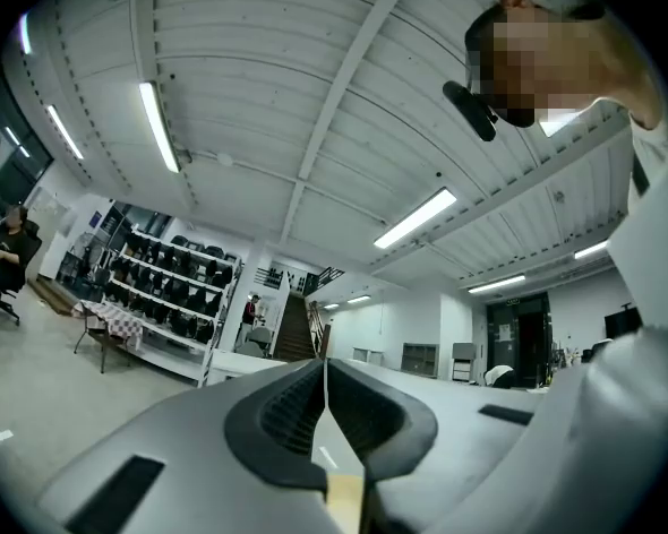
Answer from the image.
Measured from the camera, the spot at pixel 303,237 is 339 centimeters away.
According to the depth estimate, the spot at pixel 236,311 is 264 centimeters from the camera.
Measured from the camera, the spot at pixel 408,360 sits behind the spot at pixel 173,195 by 100 centimeters.
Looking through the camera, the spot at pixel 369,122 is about 137 centimeters away.
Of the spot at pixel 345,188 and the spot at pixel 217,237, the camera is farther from the spot at pixel 217,237.
